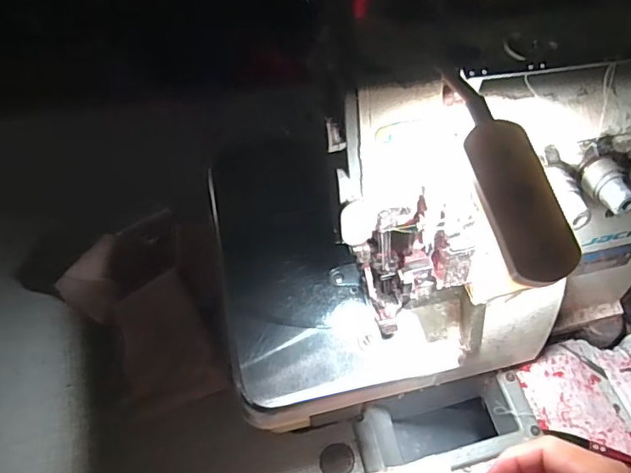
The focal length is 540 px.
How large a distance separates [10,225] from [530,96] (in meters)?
0.447

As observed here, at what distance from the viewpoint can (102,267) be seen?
454 mm

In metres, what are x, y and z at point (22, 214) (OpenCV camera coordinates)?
(-0.254, -0.019, 0.515)

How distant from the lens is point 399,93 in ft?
0.846

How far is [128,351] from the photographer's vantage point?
426 mm

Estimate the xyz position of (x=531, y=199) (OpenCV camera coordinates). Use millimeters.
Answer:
(95, -17, 227)

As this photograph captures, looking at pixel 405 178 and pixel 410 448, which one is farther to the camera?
pixel 410 448

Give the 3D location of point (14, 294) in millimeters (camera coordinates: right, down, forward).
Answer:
(-245, 49, 483)

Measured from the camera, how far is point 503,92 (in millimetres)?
279

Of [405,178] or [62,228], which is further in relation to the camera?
[62,228]

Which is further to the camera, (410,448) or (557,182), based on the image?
(410,448)

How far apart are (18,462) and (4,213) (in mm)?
222

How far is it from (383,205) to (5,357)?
0.329m

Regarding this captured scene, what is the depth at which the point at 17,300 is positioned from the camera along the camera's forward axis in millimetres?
477

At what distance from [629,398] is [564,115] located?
243 millimetres

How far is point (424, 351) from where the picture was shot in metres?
0.367

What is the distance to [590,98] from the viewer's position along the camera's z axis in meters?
0.281

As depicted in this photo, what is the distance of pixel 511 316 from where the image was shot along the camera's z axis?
0.353m

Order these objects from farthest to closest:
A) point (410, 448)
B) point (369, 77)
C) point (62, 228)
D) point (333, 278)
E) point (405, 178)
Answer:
point (62, 228) > point (410, 448) > point (333, 278) > point (405, 178) > point (369, 77)

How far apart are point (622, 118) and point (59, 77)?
1.903 m

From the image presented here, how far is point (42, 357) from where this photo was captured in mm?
443

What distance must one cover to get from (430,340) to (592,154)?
161 mm

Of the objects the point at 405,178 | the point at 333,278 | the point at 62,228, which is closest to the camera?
the point at 405,178
